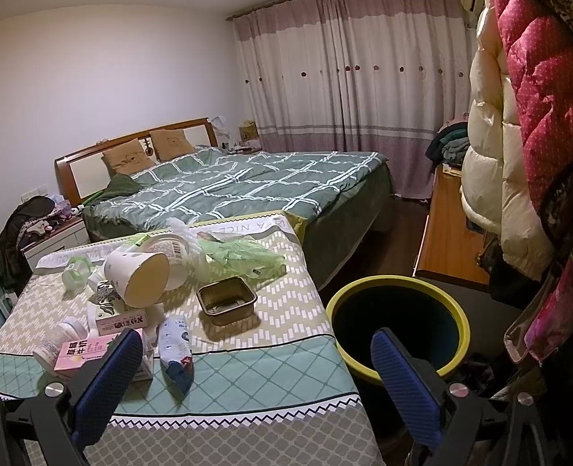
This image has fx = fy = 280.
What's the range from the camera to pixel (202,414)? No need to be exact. Approximately 0.2 metres
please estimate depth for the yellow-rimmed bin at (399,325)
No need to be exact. Approximately 0.5 metres
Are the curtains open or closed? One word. Closed
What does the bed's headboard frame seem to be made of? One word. Wood
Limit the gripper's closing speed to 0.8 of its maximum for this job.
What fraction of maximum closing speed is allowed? The gripper may close at up to 0.8 of its maximum speed.
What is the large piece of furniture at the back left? It is a bed with a green and white patterned cover.
